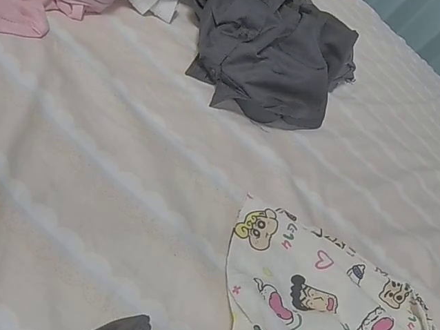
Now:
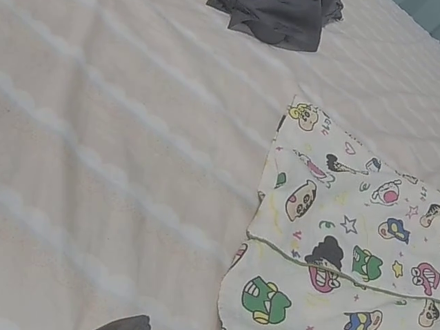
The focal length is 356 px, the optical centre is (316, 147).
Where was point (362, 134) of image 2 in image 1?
[367, 237]
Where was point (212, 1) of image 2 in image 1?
[194, 69]
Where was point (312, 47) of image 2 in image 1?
[314, 122]
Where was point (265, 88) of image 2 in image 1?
[248, 193]
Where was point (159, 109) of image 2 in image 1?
[101, 240]
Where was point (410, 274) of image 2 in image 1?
out of view
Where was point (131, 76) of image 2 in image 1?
[68, 192]
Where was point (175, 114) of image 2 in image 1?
[121, 246]
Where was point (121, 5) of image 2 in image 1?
[69, 85]
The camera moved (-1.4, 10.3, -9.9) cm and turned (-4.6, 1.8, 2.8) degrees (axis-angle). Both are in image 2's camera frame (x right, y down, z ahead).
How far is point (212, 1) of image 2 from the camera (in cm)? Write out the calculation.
In image 1: (194, 69)
Lens distortion: too large to triangulate
Depth by eye ≈ 52.8 cm
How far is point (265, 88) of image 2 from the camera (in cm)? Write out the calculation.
In image 1: (248, 193)
Lens distortion: small
Without the rotation = (248, 193) rotated by (4.6, -1.8, -2.8) degrees = (239, 168)
Disparity in y = 168 - 88 = 80 px
Pixels from centre = 168 - 147 = 21 px
Depth = (focal length × move down - pixels from centre × move ahead) / disparity = (356 × 10.3 - 21 × (-9.9)) / 80 = (3666.8 - (-207.9)) / 80 = 3874.7 / 80 = 48.4 cm
